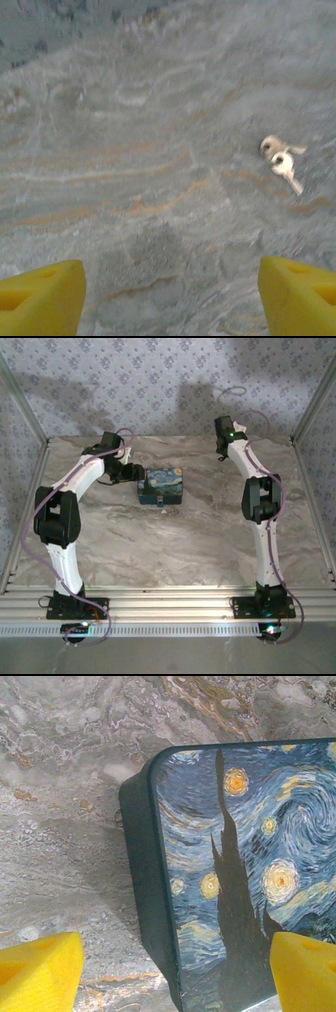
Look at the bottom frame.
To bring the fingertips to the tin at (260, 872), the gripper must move 4.0 centimeters to the right, 0.3 centimeters up and 4.5 centimeters forward.
